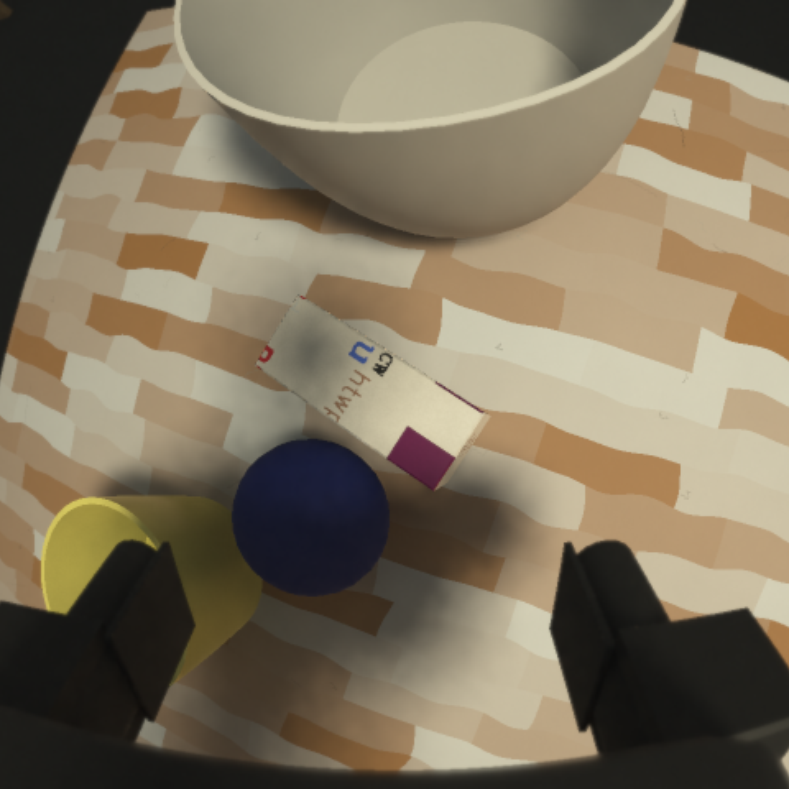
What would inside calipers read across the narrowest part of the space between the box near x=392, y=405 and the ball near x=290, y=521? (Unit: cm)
0.6 centimeters
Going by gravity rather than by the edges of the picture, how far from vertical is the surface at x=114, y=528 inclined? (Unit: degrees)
5 deg
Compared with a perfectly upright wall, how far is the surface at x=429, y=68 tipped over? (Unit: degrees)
90 deg
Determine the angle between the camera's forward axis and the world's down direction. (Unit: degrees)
14 deg
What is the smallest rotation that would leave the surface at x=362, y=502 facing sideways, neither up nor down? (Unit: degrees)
27 deg
